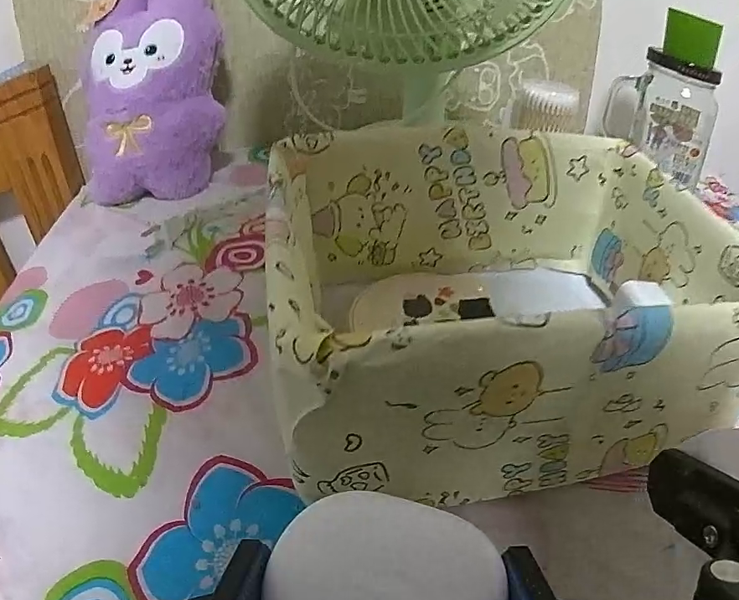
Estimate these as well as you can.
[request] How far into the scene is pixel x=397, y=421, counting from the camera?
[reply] 0.15m.
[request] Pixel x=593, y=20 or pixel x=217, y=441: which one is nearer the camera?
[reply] Pixel x=217, y=441 is nearer the lens.
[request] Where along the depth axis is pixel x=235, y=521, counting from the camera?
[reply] It's roughly 0.19m from the lens.
